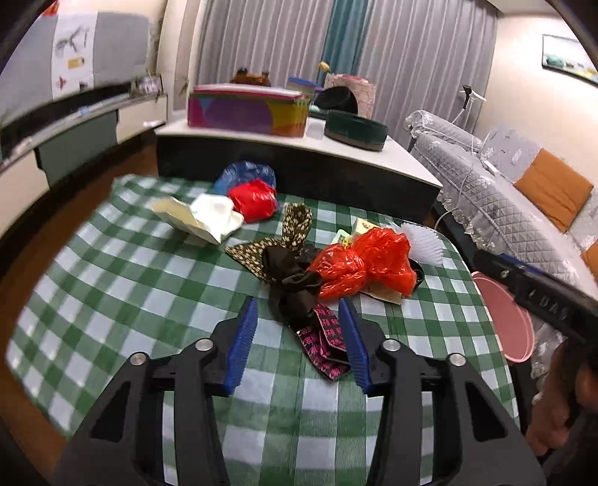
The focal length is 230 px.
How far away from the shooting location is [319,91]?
756mm

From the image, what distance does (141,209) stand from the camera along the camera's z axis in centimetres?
31.9

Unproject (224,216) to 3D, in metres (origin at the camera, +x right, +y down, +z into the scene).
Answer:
(-0.110, -0.040, 0.324)

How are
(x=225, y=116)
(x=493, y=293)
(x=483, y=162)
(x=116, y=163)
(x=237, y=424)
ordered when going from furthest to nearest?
(x=116, y=163) > (x=483, y=162) > (x=493, y=293) > (x=225, y=116) > (x=237, y=424)

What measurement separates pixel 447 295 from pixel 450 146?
138.8cm

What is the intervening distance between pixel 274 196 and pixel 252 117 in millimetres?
168

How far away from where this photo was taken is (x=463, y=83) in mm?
1440

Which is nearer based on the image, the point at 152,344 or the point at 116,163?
the point at 152,344

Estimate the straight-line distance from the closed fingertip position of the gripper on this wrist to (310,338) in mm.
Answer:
97

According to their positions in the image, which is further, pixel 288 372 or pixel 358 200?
pixel 358 200

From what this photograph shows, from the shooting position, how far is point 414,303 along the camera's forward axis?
0.274 metres

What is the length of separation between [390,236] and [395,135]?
220.1 centimetres

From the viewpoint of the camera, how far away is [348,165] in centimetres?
37.9

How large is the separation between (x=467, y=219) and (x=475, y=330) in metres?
0.837

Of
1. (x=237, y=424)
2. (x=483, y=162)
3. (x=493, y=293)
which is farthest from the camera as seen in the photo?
(x=483, y=162)

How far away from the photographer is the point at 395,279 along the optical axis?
24.5cm

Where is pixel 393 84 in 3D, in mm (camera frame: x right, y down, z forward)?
(880, -1494, 1642)

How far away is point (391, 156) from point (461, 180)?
2.565ft

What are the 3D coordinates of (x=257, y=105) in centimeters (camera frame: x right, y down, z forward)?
(-7.5, -24.7, 35.3)

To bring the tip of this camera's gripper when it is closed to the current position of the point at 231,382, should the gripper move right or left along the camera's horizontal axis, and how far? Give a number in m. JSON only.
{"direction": "left", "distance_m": 0.023}

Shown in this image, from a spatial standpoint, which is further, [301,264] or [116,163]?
[116,163]

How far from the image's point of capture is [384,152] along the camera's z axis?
468 millimetres

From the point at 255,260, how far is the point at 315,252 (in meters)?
0.075

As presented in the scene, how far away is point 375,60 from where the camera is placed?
1514 mm

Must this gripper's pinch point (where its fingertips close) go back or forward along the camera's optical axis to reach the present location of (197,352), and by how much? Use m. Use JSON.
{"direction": "back", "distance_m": 0.061}

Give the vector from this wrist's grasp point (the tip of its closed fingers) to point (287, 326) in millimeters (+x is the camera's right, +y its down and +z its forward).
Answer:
(-12, 49, 93)

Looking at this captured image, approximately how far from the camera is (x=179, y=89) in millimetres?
1335
